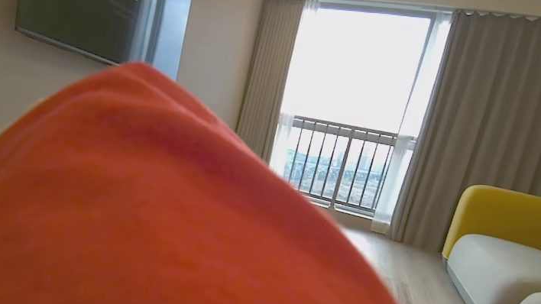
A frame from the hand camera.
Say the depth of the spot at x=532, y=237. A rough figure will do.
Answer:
2.4 meters
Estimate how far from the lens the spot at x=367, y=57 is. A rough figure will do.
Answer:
3.6 meters
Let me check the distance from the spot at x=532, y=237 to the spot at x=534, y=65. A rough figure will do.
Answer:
1.5 meters
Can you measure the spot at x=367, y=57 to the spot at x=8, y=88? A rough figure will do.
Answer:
3.0 meters
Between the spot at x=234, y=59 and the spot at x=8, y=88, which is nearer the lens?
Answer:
the spot at x=8, y=88
